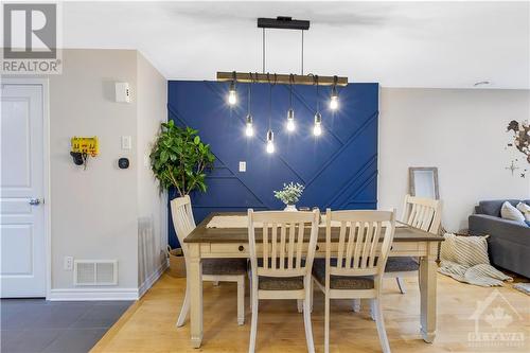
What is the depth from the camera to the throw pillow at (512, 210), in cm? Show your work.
Edge pixels: (500, 212), (524, 218)
Physical size parallel to the image plane ≈ 30.8 cm
Size in the image = √((524 - 500)² + (218 - 212)²) = 25 px
Focal length ≈ 290 px
Distance = focal length × physical size / size in the image = 290 × 30.8 / 25 = 357.3 cm
